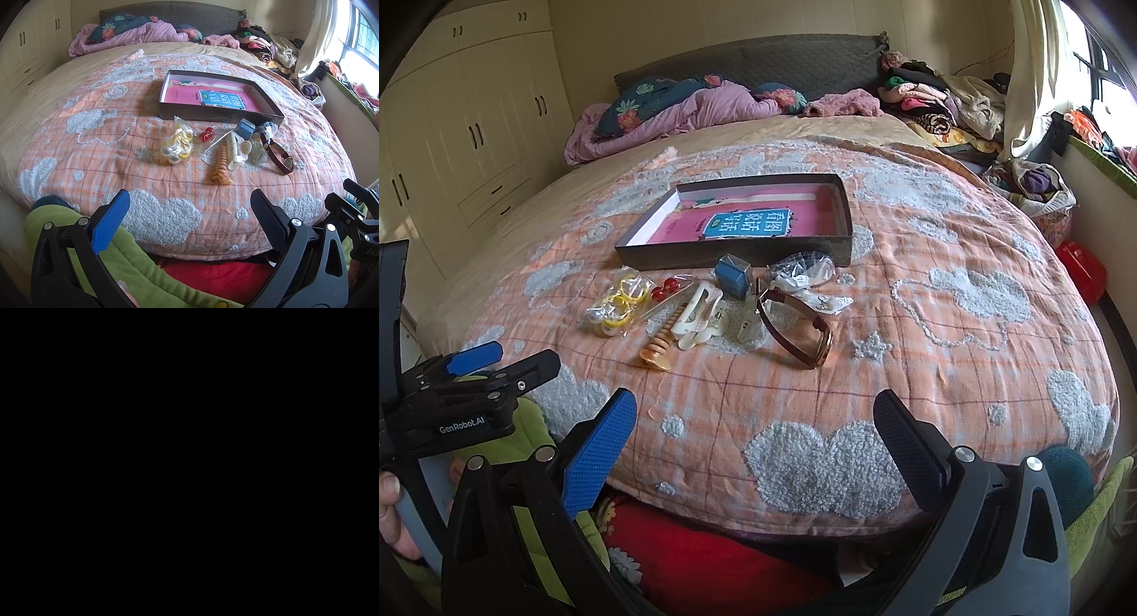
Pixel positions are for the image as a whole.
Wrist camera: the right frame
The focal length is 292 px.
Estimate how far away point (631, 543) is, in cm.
24.3
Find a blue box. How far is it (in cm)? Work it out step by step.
Position in the image: (733, 274)
Edges: (732, 255), (732, 297)
Size in pixels = 297 − 255 = 42 px
Physical size ≈ 4.6 cm
Distance = focal length × physical size ÷ size in pixels = 292 × 4.6 ÷ 42 = 32.0 cm
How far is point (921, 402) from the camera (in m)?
0.199
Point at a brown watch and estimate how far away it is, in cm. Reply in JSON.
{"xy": [798, 332], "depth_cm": 27.5}
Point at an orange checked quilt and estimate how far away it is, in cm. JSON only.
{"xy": [948, 332], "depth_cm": 23.6}
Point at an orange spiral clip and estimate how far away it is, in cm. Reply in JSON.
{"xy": [658, 347], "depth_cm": 26.7}
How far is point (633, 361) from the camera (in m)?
0.271
